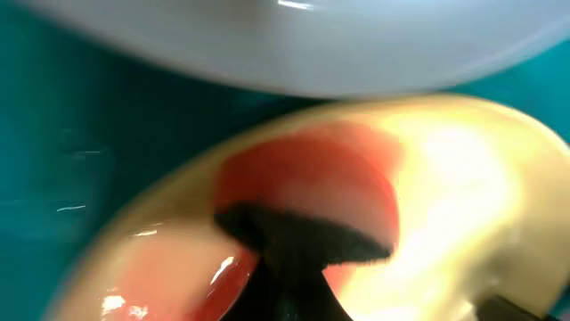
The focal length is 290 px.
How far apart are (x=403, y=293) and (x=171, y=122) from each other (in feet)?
0.40

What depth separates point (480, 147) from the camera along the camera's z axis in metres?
0.10

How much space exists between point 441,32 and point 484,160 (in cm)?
5.3

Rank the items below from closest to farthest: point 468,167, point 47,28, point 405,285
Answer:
point 47,28, point 468,167, point 405,285

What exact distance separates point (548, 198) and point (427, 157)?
60mm

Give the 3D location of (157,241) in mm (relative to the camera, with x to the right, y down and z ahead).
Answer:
(-44, 27, 99)

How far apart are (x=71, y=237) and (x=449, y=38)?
0.434 ft

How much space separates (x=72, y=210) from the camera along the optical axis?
8.9cm

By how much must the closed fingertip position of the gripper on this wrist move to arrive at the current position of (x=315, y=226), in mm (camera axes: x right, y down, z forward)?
(11, -11, 4)

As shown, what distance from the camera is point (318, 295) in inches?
2.51

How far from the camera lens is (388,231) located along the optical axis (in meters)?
0.11

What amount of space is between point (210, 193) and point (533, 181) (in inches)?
4.90

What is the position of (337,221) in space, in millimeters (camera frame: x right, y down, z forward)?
(18, 21, 102)

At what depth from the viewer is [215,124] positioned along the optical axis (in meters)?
0.09

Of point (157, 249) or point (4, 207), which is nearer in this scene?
point (4, 207)

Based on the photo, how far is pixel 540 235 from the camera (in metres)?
0.12

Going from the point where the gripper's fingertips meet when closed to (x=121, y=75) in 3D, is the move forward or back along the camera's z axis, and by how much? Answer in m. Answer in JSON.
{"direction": "back", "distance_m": 0.022}

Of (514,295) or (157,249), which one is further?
(514,295)

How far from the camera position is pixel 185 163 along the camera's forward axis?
8.9cm

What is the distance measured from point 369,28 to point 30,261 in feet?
0.41

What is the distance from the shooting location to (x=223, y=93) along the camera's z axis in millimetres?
83

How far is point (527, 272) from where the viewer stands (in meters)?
0.13

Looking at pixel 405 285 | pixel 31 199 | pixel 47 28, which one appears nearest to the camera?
pixel 47 28

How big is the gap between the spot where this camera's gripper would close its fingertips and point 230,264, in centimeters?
2.1

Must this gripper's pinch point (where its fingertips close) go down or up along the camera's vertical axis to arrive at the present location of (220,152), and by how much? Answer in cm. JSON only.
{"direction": "up", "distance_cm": 3.7}

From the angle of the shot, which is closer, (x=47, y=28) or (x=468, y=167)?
(x=47, y=28)

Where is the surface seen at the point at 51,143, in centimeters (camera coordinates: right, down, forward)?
(-6.3, -0.5, 7.6)
